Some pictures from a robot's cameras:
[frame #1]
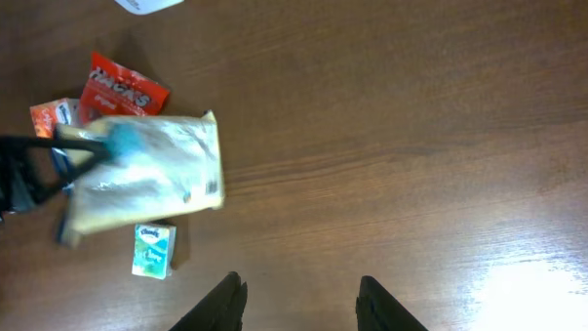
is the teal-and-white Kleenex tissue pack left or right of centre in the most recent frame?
left
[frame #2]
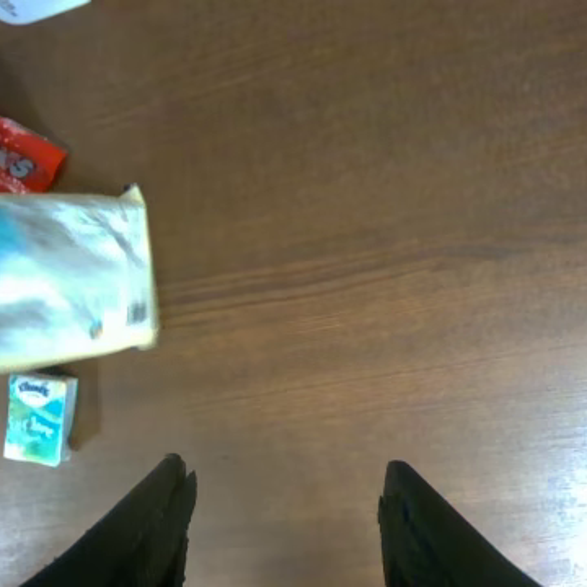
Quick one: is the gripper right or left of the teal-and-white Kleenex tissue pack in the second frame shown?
right
